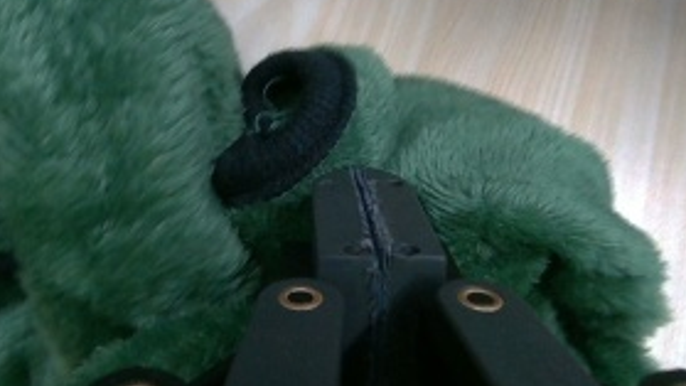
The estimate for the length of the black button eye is 28mm.
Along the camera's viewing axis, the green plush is 88mm out.
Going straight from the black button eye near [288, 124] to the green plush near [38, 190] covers 44mm.
